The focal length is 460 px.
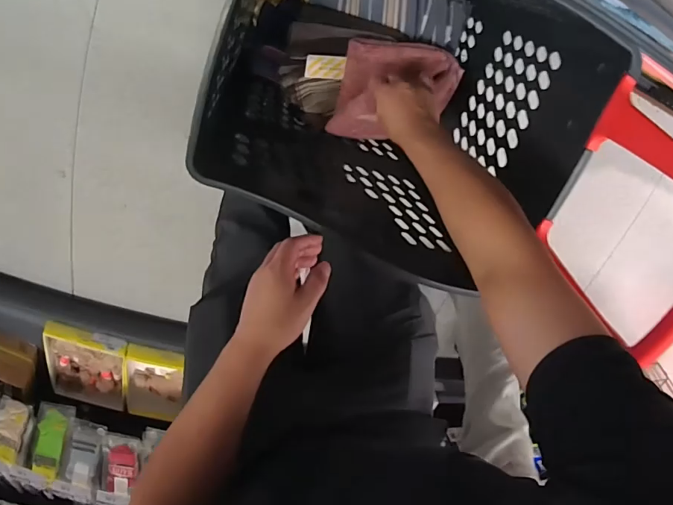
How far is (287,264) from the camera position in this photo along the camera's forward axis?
46.3 centimetres

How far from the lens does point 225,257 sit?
0.70m

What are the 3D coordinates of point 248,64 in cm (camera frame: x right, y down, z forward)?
(-17.7, -35.7, 82.2)

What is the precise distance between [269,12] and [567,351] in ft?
2.42

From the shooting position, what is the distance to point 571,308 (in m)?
0.31

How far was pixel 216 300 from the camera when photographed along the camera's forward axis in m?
0.60

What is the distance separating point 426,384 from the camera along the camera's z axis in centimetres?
60.9

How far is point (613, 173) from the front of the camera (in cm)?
135.8

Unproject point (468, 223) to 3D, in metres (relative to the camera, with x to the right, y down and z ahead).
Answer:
(0.123, -0.026, 0.416)

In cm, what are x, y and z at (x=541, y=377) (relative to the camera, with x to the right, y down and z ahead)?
(14.0, 9.2, 29.1)

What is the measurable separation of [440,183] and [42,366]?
159.1 cm

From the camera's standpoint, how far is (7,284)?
1463 mm

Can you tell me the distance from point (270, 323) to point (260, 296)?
31 millimetres

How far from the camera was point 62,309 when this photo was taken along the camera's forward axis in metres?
1.59

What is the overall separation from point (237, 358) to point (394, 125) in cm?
33.9

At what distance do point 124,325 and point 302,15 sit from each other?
150.1cm

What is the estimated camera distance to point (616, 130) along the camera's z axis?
438mm
